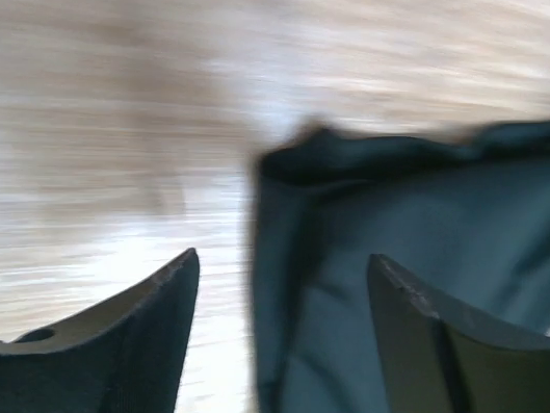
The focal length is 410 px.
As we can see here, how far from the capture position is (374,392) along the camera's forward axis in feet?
0.887

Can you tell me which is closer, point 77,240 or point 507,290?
point 77,240

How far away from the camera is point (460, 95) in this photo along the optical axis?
199 mm

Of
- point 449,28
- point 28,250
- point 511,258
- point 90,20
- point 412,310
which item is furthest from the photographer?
point 511,258

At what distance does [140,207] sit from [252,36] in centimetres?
7.9

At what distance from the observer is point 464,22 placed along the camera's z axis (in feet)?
0.590

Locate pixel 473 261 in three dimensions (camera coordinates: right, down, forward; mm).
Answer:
(119, 33, 237)

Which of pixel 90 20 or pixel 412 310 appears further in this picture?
pixel 90 20

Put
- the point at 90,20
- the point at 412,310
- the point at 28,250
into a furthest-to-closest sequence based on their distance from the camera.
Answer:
the point at 28,250
the point at 90,20
the point at 412,310

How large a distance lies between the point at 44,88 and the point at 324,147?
0.108 meters

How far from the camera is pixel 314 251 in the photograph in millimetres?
202

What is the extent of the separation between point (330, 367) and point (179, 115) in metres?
0.179

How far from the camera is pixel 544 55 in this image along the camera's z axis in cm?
20.7

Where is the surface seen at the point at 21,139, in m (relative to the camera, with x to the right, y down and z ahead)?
(-0.084, -0.022, 0.139)

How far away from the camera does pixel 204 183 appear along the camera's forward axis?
0.171 m

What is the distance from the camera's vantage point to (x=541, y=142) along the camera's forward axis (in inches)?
9.11

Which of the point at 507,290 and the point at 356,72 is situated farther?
the point at 507,290

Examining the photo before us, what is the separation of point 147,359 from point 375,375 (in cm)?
20.8

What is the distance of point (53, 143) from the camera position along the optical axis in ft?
0.469

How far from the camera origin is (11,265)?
15.7 cm

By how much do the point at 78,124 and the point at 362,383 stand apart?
22.4cm

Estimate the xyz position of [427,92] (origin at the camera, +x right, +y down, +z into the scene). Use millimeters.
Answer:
(73, -55, 190)

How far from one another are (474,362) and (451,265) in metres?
0.185
